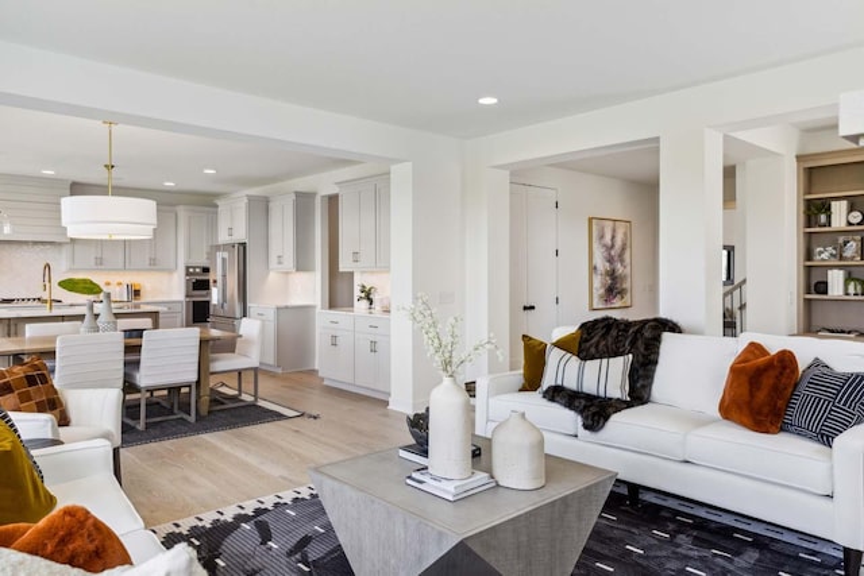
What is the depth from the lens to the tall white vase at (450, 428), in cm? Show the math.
Opposite edges: (450, 376), (450, 479)
True size across the view ≈ 38.7 cm
Size in pixels = 479 − 376 = 103 px
Focal length ≈ 610 px
Depth = focal length × true size / size in pixels = 610 × 38.7 / 103 = 229.2 cm
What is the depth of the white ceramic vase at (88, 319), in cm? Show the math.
Opposite edges: (86, 300), (92, 333)
True size across the view ≈ 27.7 cm
Size in pixels = √((92 − 86)² + (333 − 300)²) = 34 px
Depth = focal length × true size / size in pixels = 610 × 27.7 / 34 = 497.0 cm
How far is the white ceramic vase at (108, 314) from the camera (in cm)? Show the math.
Opposite edges: (103, 291), (108, 331)
True size across the view ≈ 34.9 cm
Size in pixels = √((108 − 103)² + (331 − 291)²) = 40 px
Depth = focal length × true size / size in pixels = 610 × 34.9 / 40 = 532.2 cm
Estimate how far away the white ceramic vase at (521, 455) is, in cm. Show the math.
Opposite edges: (517, 410), (517, 490)
True size across the view ≈ 30.2 cm
Size in pixels = 490 − 410 = 80 px
Depth = focal length × true size / size in pixels = 610 × 30.2 / 80 = 230.3 cm
